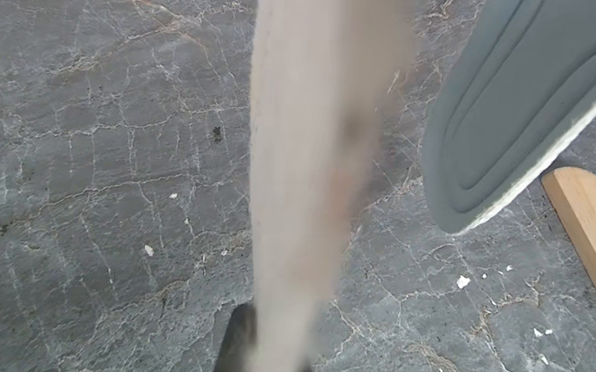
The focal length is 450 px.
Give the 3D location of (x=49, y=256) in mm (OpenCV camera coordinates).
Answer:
(-117, 29, 216)

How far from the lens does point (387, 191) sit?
0.25 metres

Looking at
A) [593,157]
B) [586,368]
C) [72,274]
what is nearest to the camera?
[72,274]

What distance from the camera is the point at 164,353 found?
213mm

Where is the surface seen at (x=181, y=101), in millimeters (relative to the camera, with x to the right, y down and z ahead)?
(-66, -45, 249)

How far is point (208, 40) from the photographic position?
10.34 inches

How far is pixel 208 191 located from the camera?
23.6 cm

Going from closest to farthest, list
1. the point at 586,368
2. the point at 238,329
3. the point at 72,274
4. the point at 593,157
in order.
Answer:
the point at 238,329 → the point at 72,274 → the point at 586,368 → the point at 593,157

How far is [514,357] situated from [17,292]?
0.743ft

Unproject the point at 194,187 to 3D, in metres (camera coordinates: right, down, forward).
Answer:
(-0.054, -0.001, 0.235)

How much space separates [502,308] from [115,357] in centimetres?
17.9

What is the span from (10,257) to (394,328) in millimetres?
180

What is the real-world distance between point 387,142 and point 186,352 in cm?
14.1

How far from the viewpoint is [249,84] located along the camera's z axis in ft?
0.85

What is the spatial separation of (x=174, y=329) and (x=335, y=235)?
85 millimetres

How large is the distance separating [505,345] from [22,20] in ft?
1.00

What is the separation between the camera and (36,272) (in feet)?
0.70

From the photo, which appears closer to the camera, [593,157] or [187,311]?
[187,311]

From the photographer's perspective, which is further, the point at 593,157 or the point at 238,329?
the point at 593,157

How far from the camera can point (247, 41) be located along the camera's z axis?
0.877 ft

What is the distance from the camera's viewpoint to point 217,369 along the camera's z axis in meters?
0.08

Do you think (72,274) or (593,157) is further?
(593,157)

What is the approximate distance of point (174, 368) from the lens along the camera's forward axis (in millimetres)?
211
